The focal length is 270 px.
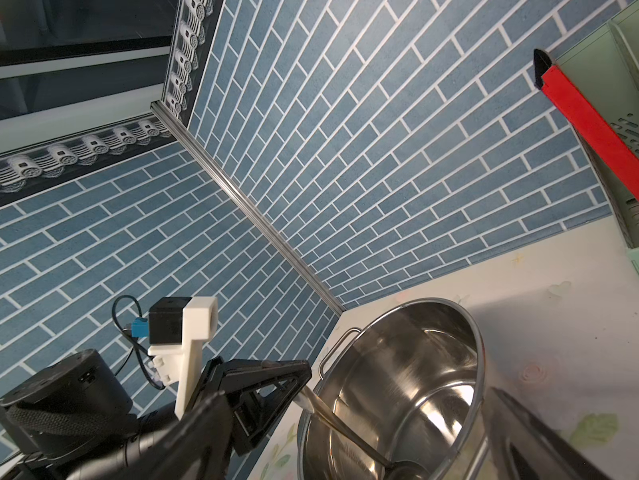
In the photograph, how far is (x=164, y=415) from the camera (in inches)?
10.02

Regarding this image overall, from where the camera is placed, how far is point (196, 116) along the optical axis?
0.942 meters

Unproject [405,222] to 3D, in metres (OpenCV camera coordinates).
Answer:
(0.248, -0.046, 0.744)

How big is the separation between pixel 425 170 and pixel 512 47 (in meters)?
0.259

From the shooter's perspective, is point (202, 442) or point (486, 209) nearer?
point (202, 442)

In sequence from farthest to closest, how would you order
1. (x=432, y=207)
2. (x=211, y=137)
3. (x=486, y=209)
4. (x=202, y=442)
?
(x=211, y=137) > (x=432, y=207) > (x=486, y=209) > (x=202, y=442)

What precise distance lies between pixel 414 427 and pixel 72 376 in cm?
43.2

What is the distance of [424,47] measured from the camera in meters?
0.509

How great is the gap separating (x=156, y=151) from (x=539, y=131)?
1052 millimetres

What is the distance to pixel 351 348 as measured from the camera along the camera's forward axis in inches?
17.67

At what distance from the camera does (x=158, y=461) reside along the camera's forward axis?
7.2cm

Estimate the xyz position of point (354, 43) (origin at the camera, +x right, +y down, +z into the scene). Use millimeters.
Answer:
(77, -384, 571)

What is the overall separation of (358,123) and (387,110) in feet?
0.260

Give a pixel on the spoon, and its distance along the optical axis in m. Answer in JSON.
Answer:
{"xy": [347, 433], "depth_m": 0.322}

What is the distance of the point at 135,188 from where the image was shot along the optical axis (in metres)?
0.871

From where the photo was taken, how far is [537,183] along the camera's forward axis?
1.697ft

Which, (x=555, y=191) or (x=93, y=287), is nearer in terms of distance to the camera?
(x=555, y=191)

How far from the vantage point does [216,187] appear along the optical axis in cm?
101.3
